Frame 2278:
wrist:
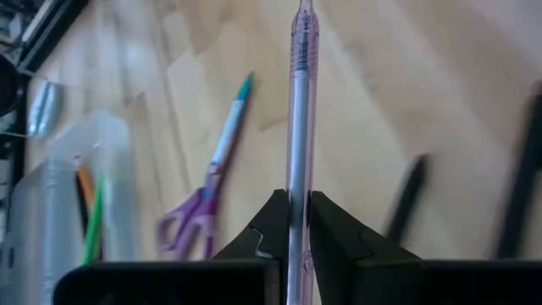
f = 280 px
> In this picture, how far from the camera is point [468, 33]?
7 inches
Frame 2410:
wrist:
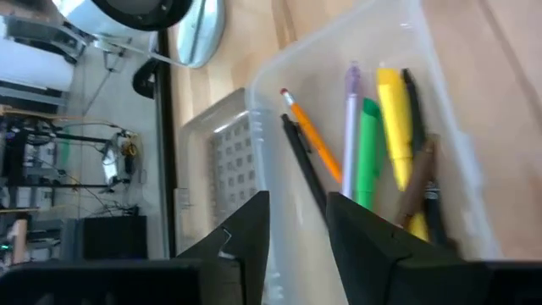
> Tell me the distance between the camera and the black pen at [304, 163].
8 inches
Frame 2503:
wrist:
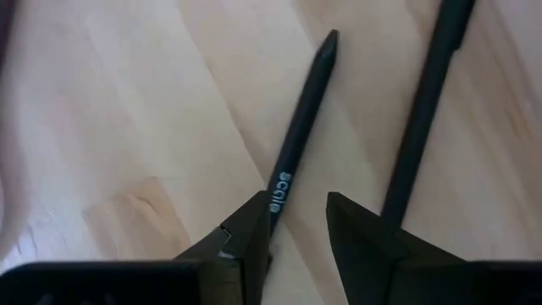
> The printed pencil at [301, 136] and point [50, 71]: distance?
5 inches
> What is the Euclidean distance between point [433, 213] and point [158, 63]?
6 inches
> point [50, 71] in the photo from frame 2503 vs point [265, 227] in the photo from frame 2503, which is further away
Point [50, 71] in the photo from frame 2503
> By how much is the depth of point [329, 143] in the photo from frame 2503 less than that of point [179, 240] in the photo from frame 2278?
5 inches
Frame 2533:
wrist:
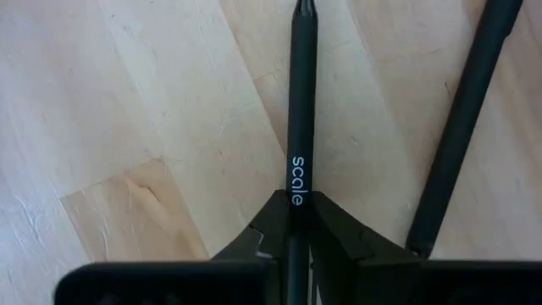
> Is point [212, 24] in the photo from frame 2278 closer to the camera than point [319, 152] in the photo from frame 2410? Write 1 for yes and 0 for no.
0
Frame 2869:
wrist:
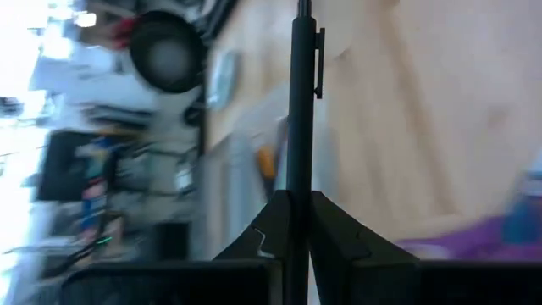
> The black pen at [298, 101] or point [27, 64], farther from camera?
Point [27, 64]
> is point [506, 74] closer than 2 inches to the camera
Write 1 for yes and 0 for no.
0
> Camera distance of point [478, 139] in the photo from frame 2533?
4 inches
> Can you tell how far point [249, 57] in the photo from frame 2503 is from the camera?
5 inches
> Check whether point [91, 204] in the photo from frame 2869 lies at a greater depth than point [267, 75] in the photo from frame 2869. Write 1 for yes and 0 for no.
1
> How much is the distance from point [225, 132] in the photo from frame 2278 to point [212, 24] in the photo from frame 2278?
5 inches
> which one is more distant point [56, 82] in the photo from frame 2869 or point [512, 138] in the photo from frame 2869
Point [56, 82] in the photo from frame 2869
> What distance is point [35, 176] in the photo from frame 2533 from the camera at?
4 inches
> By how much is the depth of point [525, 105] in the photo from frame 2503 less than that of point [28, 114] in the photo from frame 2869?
120 inches
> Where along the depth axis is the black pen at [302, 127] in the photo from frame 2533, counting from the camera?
4 inches
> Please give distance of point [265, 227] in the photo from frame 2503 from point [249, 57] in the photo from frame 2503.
3 inches
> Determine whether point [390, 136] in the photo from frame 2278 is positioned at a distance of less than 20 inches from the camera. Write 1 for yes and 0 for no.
1
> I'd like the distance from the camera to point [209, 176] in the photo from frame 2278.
10 inches
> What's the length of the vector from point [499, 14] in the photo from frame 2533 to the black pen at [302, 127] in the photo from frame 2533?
3 inches
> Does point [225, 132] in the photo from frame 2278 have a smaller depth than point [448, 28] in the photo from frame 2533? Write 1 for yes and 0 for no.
0
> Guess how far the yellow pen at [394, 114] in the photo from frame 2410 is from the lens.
7 inches
